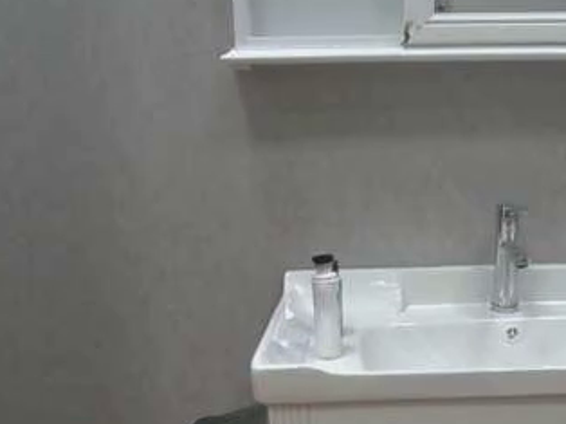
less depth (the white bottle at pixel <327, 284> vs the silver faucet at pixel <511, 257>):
the white bottle
